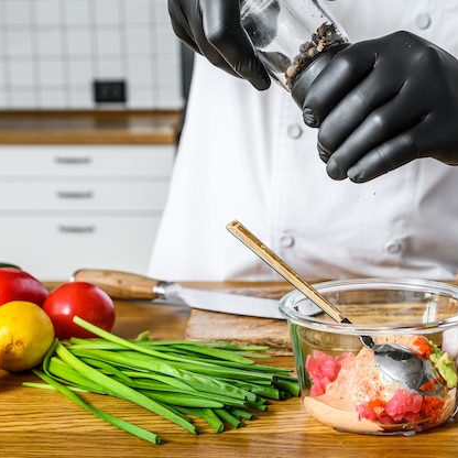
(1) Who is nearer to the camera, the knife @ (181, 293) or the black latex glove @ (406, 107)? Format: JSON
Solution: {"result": "black latex glove"}
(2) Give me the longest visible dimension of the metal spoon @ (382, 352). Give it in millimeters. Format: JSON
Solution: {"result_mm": 192}
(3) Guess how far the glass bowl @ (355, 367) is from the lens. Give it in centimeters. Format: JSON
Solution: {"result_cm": 100.0}
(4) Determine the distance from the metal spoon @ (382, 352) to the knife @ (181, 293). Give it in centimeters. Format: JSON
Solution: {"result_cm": 34.6}
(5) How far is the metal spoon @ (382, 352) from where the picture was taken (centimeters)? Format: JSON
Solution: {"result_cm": 99.4}
